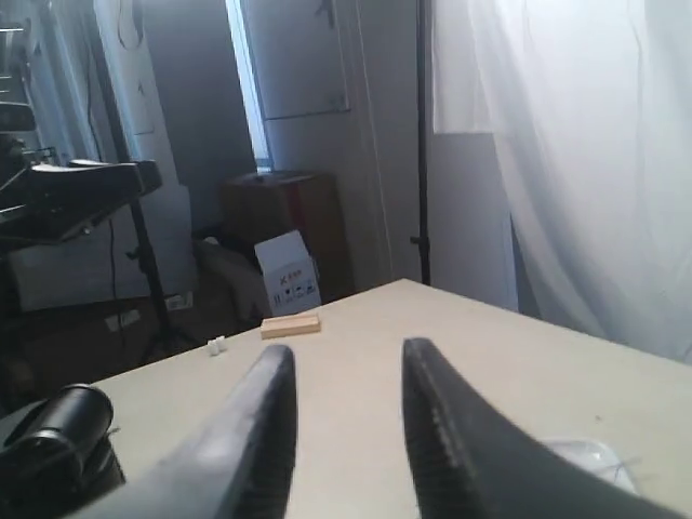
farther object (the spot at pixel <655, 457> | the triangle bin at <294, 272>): Not found.
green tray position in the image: No green tray in view.
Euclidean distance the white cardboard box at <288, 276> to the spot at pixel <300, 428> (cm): 126.9
